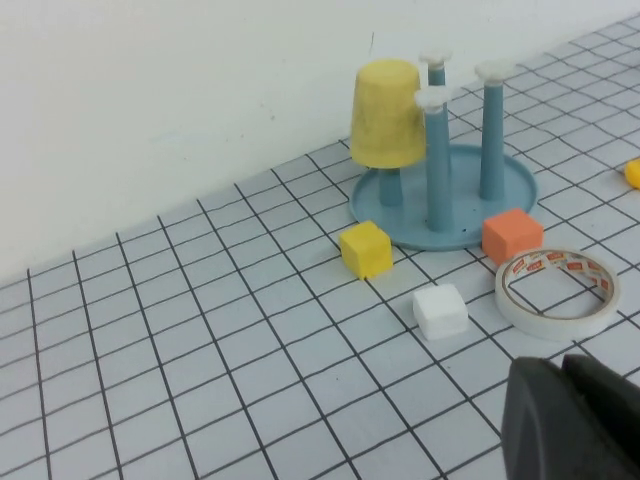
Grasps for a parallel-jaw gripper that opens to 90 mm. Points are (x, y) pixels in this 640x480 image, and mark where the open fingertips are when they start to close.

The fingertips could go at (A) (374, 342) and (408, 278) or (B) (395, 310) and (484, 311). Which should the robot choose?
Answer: B

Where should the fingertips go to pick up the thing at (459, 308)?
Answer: [[406, 329], [473, 310]]

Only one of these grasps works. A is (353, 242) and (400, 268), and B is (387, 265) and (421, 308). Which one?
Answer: A

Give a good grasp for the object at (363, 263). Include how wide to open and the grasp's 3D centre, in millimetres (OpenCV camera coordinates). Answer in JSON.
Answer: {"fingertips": [[330, 275], [403, 244]], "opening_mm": 77, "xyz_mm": [42, 13, 562]}

